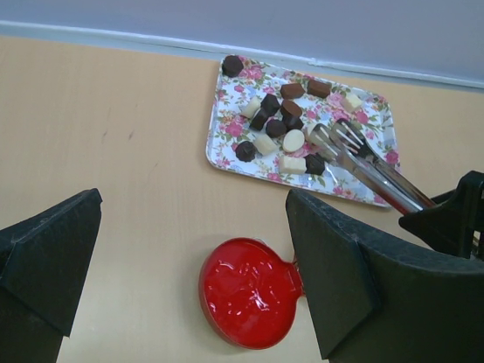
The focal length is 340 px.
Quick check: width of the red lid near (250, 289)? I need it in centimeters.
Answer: 11.2
